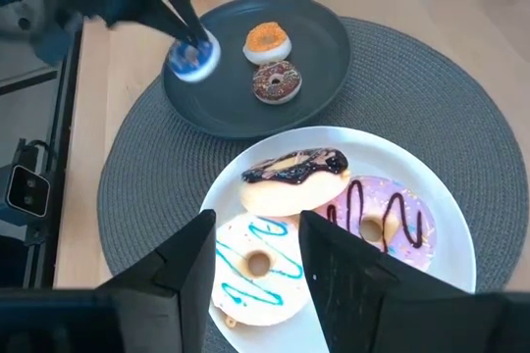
Query: fingertip offset to the dark chocolate mini donut seen at (276, 76) in gripper frame? A rough figure will do.
Result: Right 33 mm, up 38 mm, forward 232 mm.
Query: distance gripper fingertips→the white plate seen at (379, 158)? A rough figure will do.
Result: 190 mm.
Query: what is distance of the white-iced donut seen at (261, 295) to the camera
A rough figure will do.
Result: 215 mm.
Query: vertical offset of the white-iced donut seen at (261, 295) from the tool axis in the gripper's own frame? A rough figure will do.
Result: Down 95 mm.
